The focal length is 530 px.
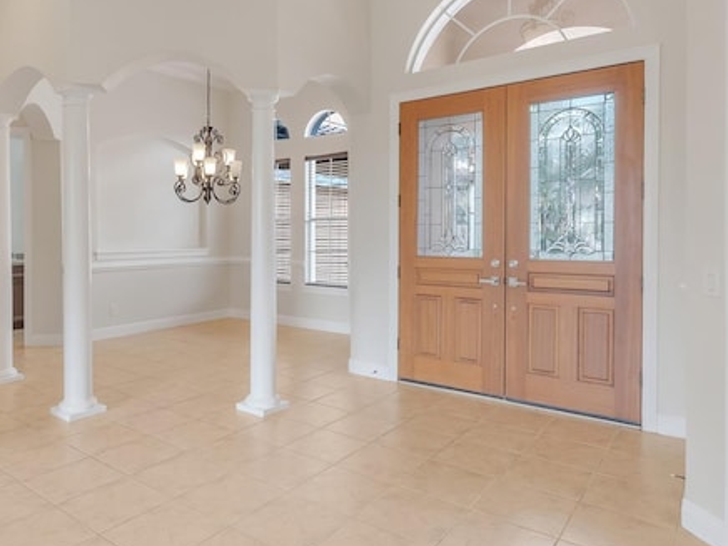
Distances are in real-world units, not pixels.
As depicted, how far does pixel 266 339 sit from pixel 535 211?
2.27 m

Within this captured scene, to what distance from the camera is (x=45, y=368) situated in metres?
5.17

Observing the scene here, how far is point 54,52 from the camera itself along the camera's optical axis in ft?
12.1

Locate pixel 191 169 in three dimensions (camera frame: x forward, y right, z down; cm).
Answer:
(737, -250, -150)

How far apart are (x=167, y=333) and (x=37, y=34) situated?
4.13m

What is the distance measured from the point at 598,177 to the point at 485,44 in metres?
1.43

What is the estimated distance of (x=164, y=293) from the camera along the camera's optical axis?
724 centimetres

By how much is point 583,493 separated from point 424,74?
3285mm

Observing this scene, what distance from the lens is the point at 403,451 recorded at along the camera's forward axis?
3.40 m

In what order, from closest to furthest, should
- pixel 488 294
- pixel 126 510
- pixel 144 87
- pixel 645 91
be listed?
pixel 126 510 < pixel 645 91 < pixel 488 294 < pixel 144 87

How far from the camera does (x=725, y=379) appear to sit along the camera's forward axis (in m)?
2.42

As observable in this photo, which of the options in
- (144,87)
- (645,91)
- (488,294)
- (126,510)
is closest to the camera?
(126,510)

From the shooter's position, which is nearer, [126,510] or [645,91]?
[126,510]

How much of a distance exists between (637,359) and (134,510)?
129 inches

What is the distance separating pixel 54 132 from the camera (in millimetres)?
5812

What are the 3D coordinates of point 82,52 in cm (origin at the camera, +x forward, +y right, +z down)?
(357, -203, -159)

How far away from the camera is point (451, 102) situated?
14.3 feet

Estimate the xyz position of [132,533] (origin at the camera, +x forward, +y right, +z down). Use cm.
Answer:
(239, -105, 118)

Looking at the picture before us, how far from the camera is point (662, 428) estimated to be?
3.78m

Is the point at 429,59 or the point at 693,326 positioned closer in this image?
the point at 693,326

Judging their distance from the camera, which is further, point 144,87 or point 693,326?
point 144,87

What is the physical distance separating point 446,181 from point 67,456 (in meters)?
3.43

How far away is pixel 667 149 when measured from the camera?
11.9 feet
